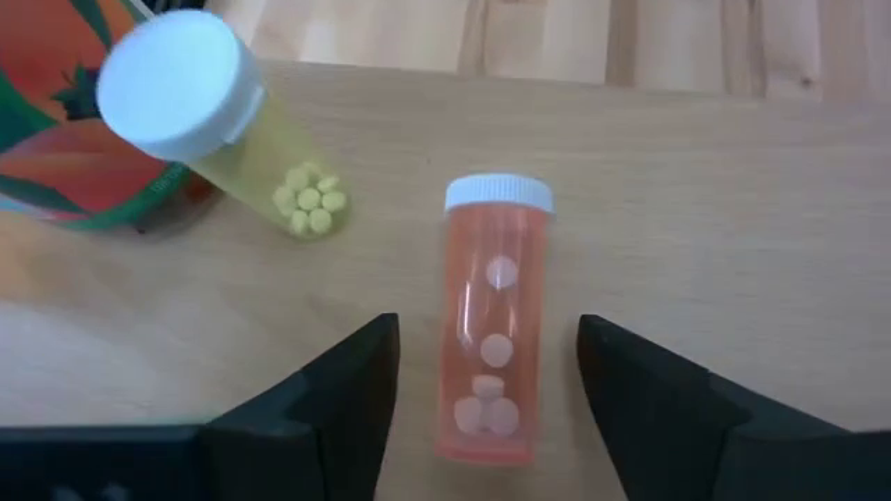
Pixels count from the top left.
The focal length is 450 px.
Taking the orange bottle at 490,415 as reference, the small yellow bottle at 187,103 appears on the left side in the photo.
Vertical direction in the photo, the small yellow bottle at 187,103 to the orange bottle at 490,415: down.
